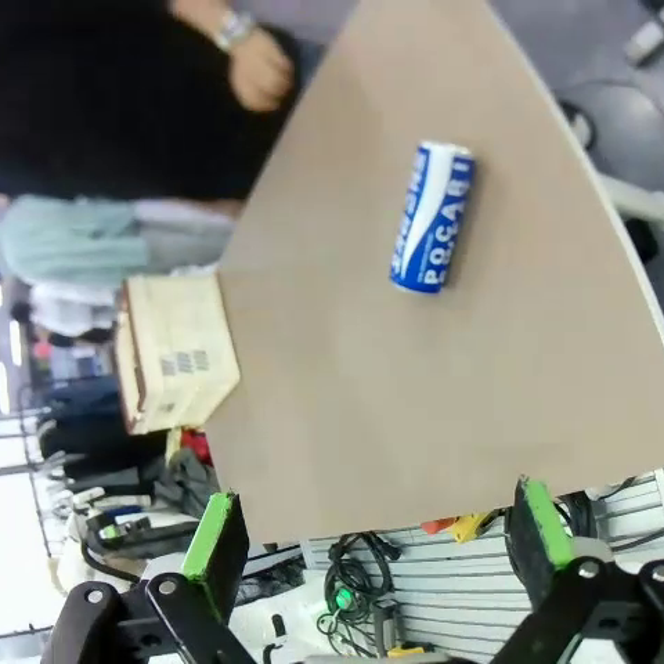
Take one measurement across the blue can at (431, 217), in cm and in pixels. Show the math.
Physical size ≈ 5.3 cm
Endpoints: (404, 212), (460, 224)
Size in pixels = √((460 - 404)² + (224 - 212)²) = 57 px
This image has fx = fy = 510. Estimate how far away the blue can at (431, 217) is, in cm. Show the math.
Distance = focal length · physical size / size in pixels = 510 · 5.3 / 57 = 47.4 cm
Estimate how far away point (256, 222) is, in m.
0.86
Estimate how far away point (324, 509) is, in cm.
76.8
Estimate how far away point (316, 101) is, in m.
0.66
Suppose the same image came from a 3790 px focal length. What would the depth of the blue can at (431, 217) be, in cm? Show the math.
Distance = focal length · physical size / size in pixels = 3790 · 5.3 / 57 = 352.4 cm
